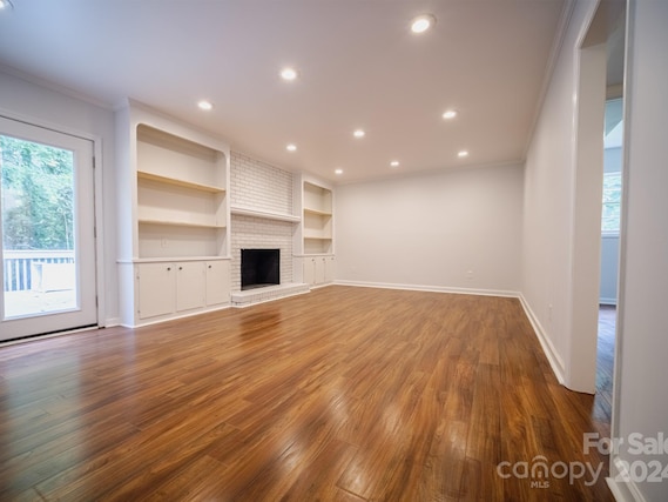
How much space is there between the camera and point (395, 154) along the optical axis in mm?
5260

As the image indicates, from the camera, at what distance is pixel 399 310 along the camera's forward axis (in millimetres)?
4291

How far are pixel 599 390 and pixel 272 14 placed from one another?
137 inches

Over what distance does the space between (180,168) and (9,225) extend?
195 centimetres

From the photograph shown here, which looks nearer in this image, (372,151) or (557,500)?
(557,500)

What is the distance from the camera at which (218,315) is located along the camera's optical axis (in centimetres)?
400

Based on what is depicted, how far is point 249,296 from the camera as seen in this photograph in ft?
15.5

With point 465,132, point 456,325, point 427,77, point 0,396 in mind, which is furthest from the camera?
point 465,132

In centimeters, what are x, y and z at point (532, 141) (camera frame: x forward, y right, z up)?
(418, 293, 162)

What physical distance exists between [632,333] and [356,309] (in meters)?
3.46

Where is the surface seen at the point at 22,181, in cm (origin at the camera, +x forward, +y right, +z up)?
(281, -322, 72)

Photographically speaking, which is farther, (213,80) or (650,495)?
(213,80)

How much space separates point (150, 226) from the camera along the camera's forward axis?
12.6 feet

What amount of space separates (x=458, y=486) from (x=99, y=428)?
1.78 metres

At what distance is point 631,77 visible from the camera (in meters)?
1.04

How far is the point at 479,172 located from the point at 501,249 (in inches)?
66.6

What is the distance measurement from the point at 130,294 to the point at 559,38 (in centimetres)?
495

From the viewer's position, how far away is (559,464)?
1236 millimetres

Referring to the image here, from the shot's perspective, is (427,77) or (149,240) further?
(149,240)

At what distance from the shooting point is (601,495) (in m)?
1.09

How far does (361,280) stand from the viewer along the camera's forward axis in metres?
7.23

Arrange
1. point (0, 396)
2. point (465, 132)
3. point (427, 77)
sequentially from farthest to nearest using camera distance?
1. point (465, 132)
2. point (427, 77)
3. point (0, 396)

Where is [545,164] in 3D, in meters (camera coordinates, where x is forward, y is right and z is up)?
(3.00, 2.24, 0.92)
